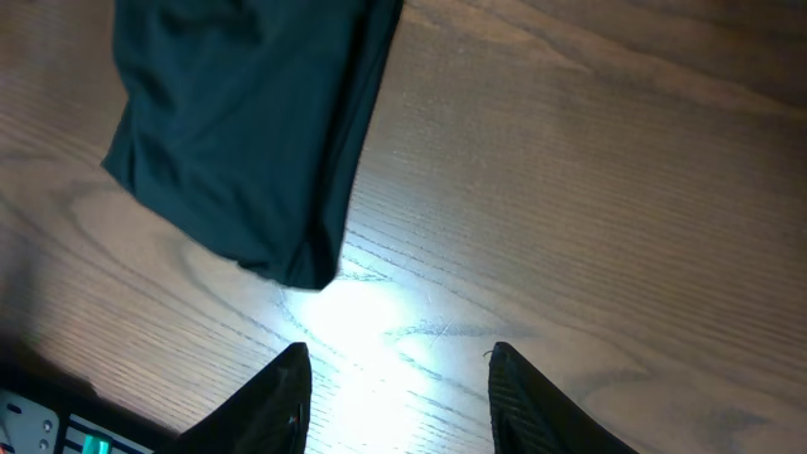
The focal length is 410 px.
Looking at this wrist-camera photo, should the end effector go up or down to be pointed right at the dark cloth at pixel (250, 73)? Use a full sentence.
For the fingers to point right at the dark cloth at pixel (250, 73), the wrist-cam view says move up.
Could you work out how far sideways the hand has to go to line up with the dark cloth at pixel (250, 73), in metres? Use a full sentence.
The arm's lateral step to align the jaws with the dark cloth at pixel (250, 73) is 0.114 m left.
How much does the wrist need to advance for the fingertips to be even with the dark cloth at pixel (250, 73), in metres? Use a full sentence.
Ignoring sideways offset, the dark cloth at pixel (250, 73) is ahead of the fingertips along the gripper's axis by 0.252 m.
